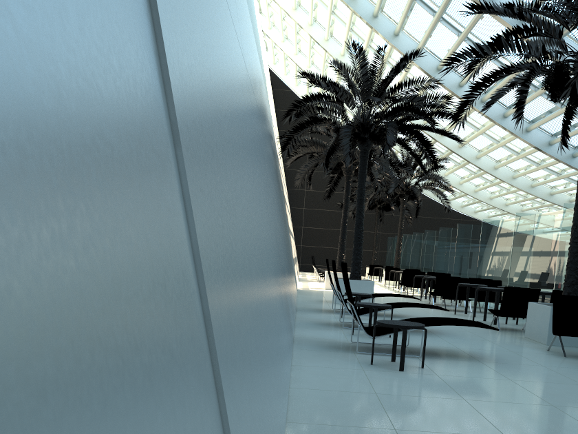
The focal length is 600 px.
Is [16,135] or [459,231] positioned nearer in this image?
[16,135]

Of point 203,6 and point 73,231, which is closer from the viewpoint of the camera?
point 73,231

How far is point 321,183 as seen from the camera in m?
41.0

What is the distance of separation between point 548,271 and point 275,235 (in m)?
9.03

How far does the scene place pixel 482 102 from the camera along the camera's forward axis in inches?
873

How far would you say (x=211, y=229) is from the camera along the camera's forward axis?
6.85 ft

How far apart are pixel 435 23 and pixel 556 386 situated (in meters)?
15.4

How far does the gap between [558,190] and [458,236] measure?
28.7ft

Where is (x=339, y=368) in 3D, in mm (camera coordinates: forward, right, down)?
(6413, 555, 1650)

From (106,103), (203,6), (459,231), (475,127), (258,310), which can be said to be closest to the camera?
(106,103)

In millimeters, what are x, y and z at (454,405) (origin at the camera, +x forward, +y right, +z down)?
(5039, 1454, 1631)

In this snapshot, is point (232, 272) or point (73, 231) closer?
point (73, 231)

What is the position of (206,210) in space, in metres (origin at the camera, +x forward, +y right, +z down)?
(2.04, -0.28, -0.02)

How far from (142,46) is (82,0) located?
45 centimetres

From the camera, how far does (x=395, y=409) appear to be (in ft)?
15.6

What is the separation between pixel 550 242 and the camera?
14318mm

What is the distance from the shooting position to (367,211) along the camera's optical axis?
40815 mm

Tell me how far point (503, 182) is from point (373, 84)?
16120 mm

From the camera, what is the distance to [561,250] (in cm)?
1259

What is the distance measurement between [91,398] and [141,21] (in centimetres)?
112

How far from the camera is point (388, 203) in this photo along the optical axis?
37.2 m

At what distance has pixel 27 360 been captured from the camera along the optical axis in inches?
25.1

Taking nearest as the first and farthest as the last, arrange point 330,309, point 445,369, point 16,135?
1. point 16,135
2. point 445,369
3. point 330,309
